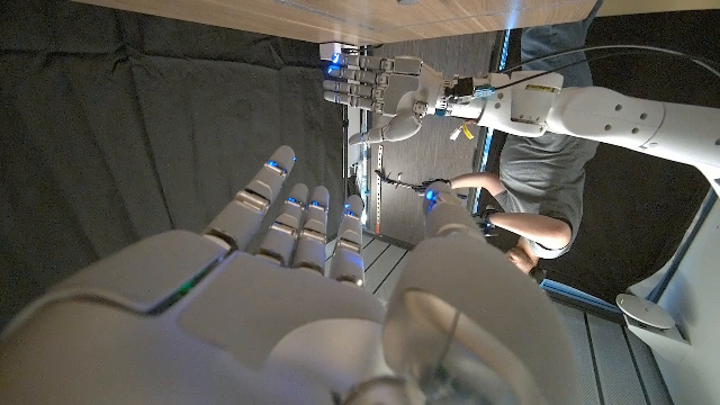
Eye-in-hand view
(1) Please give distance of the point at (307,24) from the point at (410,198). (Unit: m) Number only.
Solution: 1.907
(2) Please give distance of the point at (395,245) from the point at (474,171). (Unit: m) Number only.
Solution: 1.016
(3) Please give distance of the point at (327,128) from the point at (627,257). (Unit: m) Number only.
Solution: 2.102
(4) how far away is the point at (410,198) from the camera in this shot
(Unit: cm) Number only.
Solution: 236.2
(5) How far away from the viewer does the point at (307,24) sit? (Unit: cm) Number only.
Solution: 59.1
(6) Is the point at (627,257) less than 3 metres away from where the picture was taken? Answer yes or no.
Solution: yes
